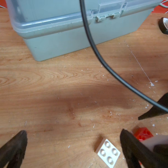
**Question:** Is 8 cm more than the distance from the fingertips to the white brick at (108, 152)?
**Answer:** No

